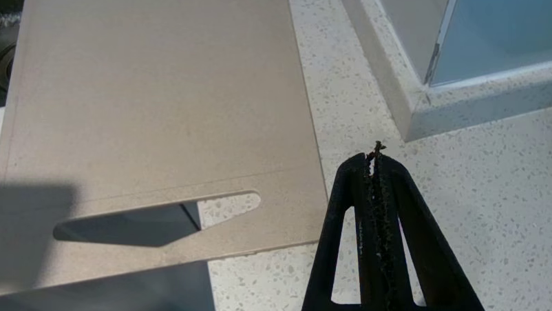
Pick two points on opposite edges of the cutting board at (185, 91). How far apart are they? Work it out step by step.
Real size ≈ 24.7 cm
Endpoints: (3, 122), (300, 72)
Apparent size = √((300 − 3)² + (122 − 72)²) = 301 px
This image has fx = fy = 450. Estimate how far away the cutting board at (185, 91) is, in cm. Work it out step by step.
Distance = focal length × real size ÷ apparent size = 450 × 24.7 ÷ 301 = 36.9 cm
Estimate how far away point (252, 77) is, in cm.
38.3
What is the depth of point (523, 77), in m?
0.351
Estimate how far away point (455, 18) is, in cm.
27.9
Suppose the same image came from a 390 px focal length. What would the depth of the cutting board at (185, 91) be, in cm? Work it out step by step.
Distance = focal length × real size ÷ apparent size = 390 × 24.7 ÷ 301 = 32.0 cm
